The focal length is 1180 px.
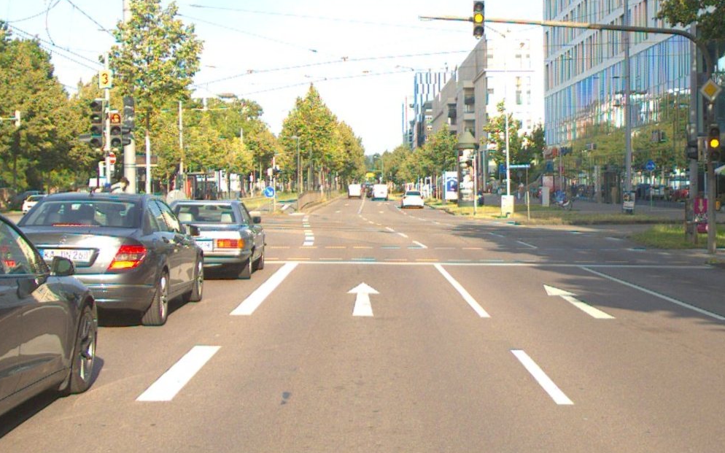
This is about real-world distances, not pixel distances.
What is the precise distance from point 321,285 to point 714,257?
1075 centimetres

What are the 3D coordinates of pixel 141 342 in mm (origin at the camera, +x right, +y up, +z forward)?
(-2221, -1116, 12061)

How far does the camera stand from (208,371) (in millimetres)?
9972

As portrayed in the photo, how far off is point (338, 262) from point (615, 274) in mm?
5865

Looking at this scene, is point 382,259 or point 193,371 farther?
point 382,259

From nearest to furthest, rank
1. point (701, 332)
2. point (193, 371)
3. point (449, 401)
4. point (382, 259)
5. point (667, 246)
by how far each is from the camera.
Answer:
1. point (449, 401)
2. point (193, 371)
3. point (701, 332)
4. point (382, 259)
5. point (667, 246)

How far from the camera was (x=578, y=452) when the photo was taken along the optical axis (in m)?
6.96

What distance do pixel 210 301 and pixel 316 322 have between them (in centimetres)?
282

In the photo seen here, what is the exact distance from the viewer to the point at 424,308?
50.7 feet

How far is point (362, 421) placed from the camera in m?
7.99

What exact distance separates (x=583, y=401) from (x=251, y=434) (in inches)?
104

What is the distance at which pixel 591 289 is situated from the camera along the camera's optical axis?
18.6 meters

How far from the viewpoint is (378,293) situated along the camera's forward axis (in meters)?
17.6

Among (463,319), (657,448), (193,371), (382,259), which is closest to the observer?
(657,448)

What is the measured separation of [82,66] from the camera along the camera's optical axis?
27976mm

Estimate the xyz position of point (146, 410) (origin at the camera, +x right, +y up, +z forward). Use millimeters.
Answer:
(-1490, -1216, 8311)

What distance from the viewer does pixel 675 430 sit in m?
7.65

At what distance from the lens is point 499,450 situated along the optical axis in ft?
23.2

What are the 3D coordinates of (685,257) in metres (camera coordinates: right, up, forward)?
(7.57, -0.70, 27.26)

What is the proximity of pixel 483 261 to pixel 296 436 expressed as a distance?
720 inches

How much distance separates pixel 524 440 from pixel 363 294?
10155 millimetres
